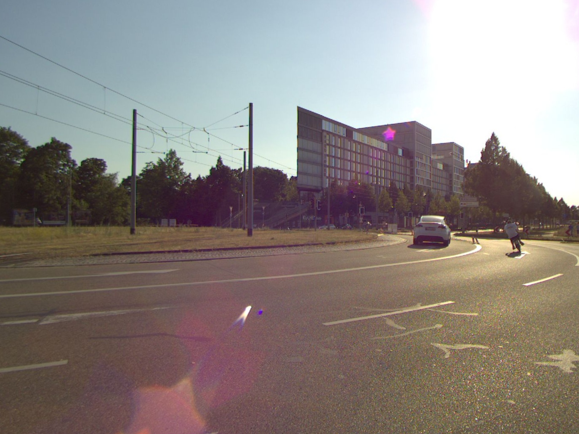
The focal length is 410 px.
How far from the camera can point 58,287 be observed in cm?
842

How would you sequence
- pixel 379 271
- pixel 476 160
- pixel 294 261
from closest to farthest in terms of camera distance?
pixel 379 271
pixel 294 261
pixel 476 160

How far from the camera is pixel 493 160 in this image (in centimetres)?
5928

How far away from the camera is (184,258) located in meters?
13.2

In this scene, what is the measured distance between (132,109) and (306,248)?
67.7 feet

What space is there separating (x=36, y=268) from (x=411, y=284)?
9356 millimetres

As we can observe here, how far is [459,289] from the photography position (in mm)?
7952

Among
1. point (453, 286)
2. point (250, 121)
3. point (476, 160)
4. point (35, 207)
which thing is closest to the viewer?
point (453, 286)

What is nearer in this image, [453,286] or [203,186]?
[453,286]

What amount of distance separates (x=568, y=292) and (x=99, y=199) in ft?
241

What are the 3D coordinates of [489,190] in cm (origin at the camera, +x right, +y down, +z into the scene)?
(2933, -375, 5797)

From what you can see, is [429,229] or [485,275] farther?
[429,229]

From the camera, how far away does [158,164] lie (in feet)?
239

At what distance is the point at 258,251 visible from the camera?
1506 centimetres

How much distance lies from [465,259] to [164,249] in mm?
10328

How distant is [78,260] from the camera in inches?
491

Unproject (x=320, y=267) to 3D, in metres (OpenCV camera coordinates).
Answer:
(0.84, 1.31, 11.08)

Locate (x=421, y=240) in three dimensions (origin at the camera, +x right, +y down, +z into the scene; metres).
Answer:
(7.78, 1.34, 23.76)

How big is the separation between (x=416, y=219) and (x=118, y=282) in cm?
1635

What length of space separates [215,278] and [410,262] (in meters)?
6.16

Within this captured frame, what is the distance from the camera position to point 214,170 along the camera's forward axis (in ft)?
241

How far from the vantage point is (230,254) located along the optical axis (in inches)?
553
